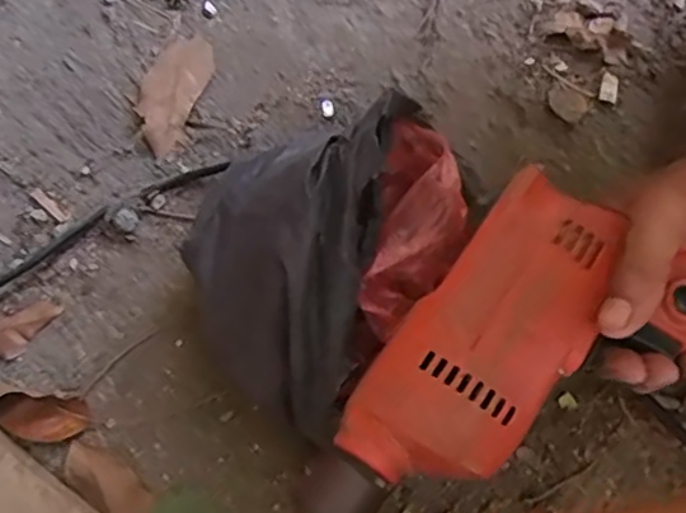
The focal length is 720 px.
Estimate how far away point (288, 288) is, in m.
0.333
